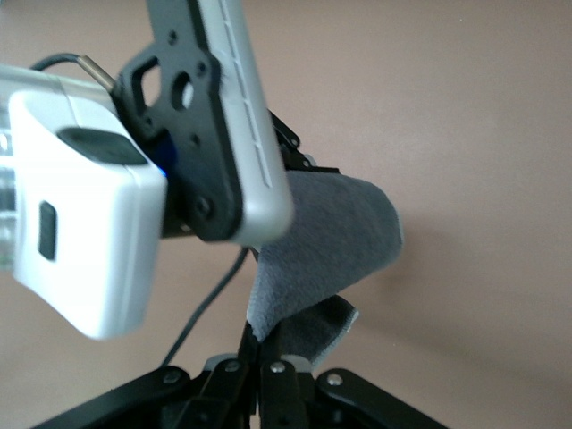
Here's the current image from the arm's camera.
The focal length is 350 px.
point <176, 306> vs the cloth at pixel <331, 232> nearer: The cloth at pixel <331, 232>.
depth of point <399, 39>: 51.4 cm.
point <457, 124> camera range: 48.5 cm.
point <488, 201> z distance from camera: 47.0 cm.
